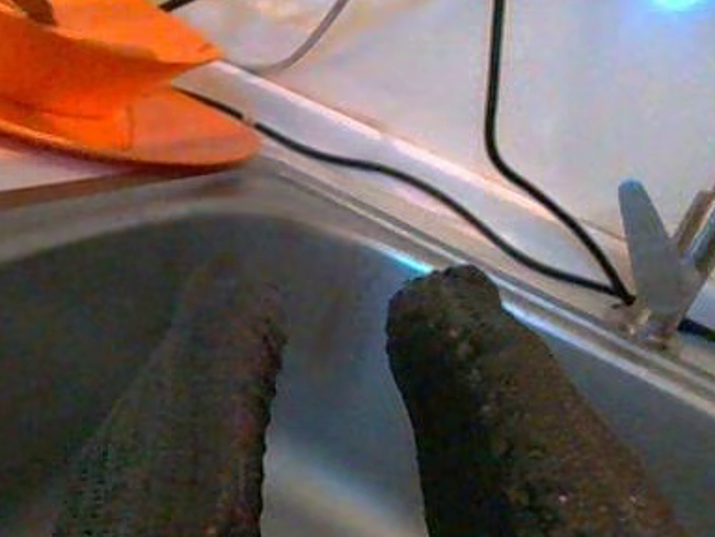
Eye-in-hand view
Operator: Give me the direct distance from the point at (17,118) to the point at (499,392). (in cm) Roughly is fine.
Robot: 37cm.
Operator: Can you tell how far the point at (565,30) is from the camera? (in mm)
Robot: 480mm.
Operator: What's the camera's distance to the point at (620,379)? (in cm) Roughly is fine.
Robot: 41cm.
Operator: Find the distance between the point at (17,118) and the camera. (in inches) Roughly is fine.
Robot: 15in.
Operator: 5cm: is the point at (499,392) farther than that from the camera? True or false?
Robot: True.
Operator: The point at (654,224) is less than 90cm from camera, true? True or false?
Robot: True.
